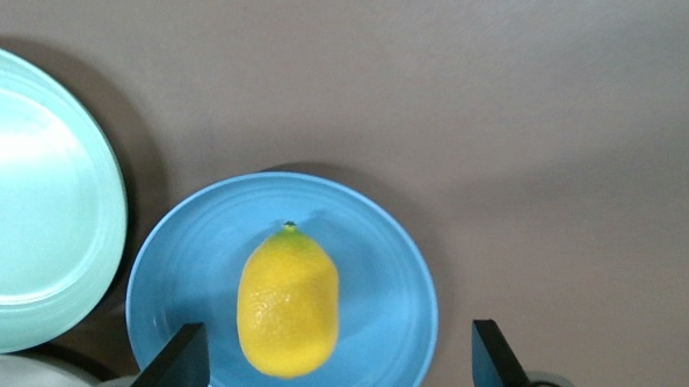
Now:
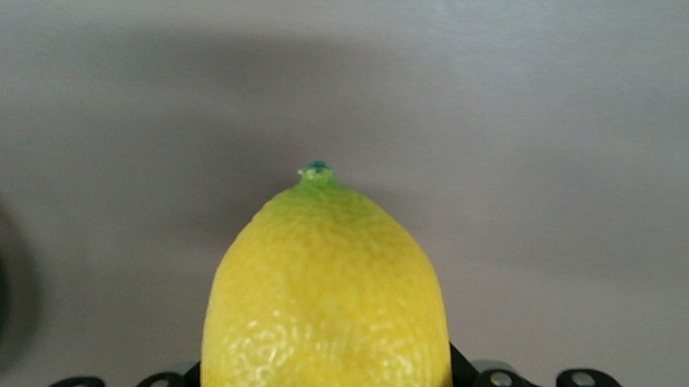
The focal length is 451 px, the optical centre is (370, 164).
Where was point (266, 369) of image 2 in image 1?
moved
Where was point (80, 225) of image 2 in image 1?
[496, 187]
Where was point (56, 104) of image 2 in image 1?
[458, 70]
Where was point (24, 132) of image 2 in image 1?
[432, 109]
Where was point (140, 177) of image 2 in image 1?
[548, 116]
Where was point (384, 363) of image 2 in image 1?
moved
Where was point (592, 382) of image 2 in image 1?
on the gripper
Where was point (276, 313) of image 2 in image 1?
moved
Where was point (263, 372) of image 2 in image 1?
moved
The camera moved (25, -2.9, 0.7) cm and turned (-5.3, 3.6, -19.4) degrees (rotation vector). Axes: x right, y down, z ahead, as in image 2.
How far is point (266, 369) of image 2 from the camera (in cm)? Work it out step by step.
Match in image 1: it moved, so can't triangulate
Estimated depth: about 9.0 cm
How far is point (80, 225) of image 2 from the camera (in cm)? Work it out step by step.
Match in image 1: (496, 187)
Lens distortion: small
Without the rotation = (496, 187) rotated by (5.3, -3.6, 19.4) degrees = (458, 181)
Shift in x = 458 - 80 = 378 px
Pixels from centre = 458 - 370 = 88 px
Depth = (focal length * move right - pixels from centre * move ahead) / shift = (451 * 25 - 88 * 0.7) / 378 = (11275 - 61.6) / 378 = 11213.4 / 378 = 29.7 cm
